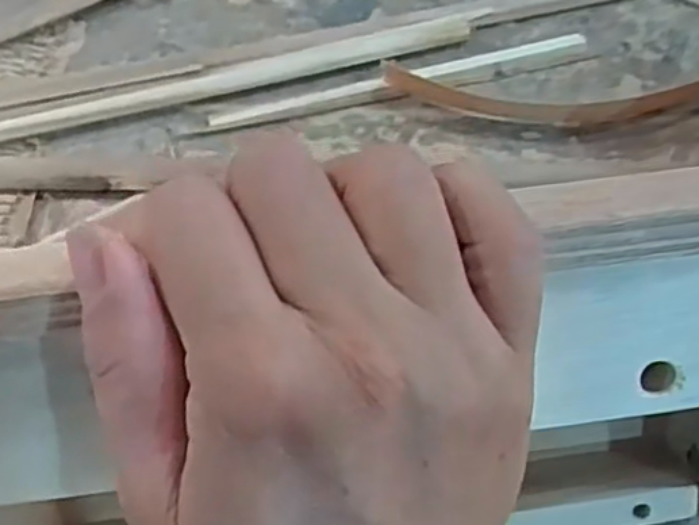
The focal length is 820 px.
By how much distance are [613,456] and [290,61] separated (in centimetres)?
34.8

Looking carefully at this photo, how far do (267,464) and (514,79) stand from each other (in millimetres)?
494

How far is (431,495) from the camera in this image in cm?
16.0

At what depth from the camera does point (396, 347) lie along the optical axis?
5.94 inches

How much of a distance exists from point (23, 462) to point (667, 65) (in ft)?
1.784

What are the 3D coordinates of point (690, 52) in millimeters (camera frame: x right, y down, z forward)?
(252, -156, 599)

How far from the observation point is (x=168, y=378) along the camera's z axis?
0.530ft

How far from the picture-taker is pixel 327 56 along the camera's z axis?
59.7 cm

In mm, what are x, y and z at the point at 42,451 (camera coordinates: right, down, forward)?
(-68, 42, 185)

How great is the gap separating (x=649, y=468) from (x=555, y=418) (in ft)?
0.906

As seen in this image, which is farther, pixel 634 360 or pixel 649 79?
pixel 649 79

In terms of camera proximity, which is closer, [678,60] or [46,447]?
[46,447]

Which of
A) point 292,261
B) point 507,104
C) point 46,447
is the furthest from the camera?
point 507,104

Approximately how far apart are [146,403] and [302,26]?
505mm

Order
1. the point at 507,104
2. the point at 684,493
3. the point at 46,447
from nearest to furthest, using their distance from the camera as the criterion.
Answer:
1. the point at 46,447
2. the point at 684,493
3. the point at 507,104

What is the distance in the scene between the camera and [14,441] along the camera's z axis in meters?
0.185

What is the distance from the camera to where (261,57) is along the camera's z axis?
0.601m

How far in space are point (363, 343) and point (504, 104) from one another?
46.5 centimetres

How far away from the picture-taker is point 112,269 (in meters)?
0.158

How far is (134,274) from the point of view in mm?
159

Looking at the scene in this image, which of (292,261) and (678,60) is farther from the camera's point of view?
(678,60)

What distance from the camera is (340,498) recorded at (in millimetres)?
152

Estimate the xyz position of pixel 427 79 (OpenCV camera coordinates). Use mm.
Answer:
(57, -133, 593)
